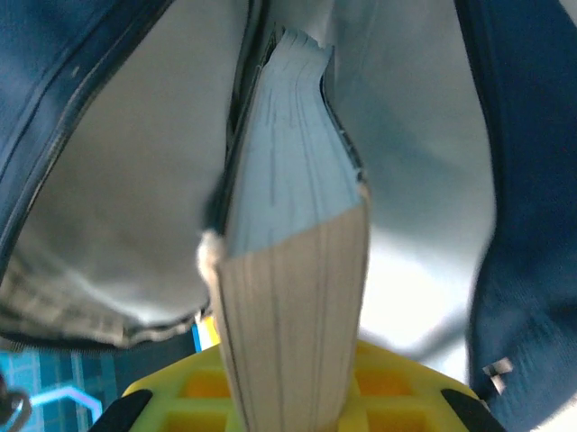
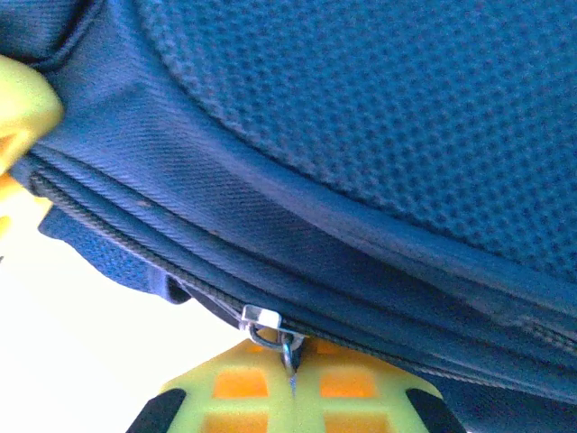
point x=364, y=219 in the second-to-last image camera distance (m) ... 0.052
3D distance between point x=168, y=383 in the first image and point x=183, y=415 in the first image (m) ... 0.009
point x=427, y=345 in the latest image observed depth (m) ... 0.068
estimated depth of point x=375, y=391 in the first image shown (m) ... 0.071
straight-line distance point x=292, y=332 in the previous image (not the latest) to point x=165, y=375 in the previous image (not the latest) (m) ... 0.033
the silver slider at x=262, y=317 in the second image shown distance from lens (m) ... 0.070
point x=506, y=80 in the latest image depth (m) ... 0.060
